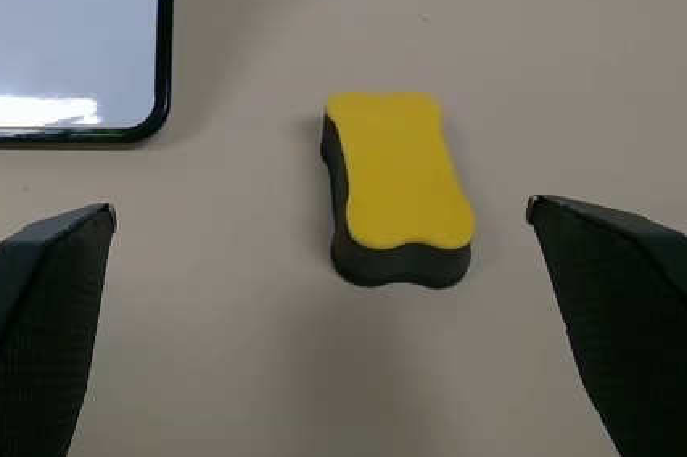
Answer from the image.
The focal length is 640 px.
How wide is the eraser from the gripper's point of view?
3.9 cm.
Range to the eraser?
18.8 cm.
